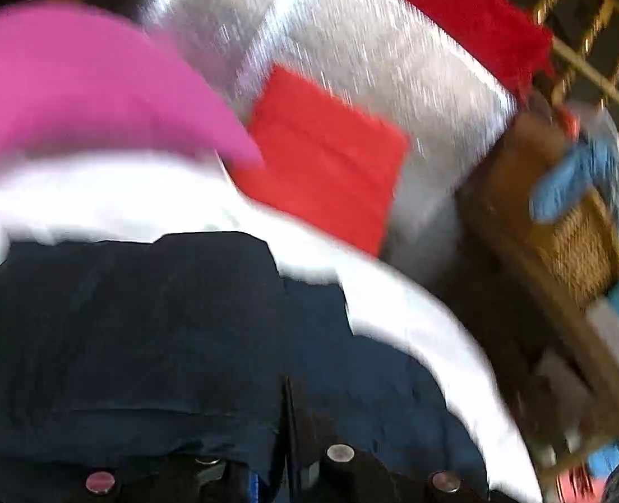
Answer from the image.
* **distance camera to the surface at (435,289):** 48 inches.
* **distance camera to the surface at (262,228):** 20 inches.
* **distance camera to the surface at (447,280):** 47 inches.
* **distance camera to the surface at (347,374):** 12 inches.
* **distance camera to the surface at (359,406):** 11 inches.
